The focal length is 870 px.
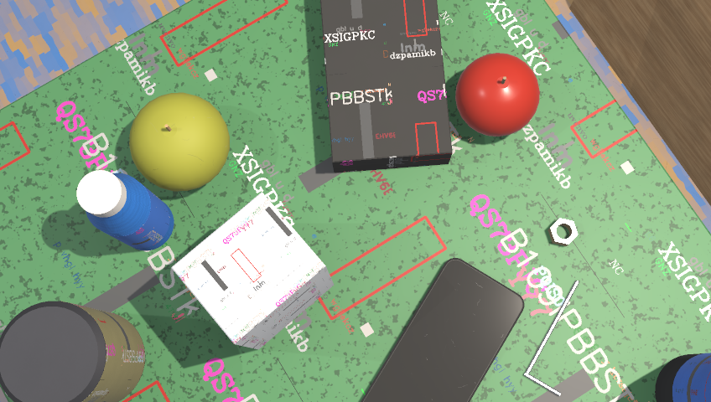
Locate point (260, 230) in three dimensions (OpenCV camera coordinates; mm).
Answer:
(-63, 20, 576)

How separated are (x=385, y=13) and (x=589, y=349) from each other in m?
0.309

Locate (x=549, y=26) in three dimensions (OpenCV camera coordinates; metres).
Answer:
(0.162, -0.146, 0.731)

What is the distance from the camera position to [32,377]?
57.5cm

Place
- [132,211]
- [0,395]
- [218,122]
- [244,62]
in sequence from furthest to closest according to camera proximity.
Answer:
[0,395]
[244,62]
[218,122]
[132,211]

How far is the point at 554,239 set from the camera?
0.686 m

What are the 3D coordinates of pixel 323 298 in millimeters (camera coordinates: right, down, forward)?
(-25, 77, 691)

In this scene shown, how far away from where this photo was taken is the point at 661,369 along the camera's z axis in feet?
2.210

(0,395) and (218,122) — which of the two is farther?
(0,395)

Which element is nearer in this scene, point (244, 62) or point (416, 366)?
point (416, 366)

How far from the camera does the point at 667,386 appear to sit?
2.112ft

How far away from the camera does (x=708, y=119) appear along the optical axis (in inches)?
51.75

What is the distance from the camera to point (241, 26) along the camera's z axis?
0.737 meters

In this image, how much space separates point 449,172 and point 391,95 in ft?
0.265

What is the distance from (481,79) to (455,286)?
16.1 cm

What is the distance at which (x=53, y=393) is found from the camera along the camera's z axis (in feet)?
1.878

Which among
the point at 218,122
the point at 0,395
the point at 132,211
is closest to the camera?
the point at 132,211

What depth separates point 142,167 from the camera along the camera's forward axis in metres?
0.661

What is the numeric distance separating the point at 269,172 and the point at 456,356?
0.687 feet

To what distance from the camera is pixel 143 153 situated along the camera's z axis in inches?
25.67

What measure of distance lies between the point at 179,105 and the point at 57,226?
152mm

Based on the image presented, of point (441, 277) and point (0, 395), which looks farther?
point (0, 395)

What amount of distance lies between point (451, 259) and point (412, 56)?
0.534ft
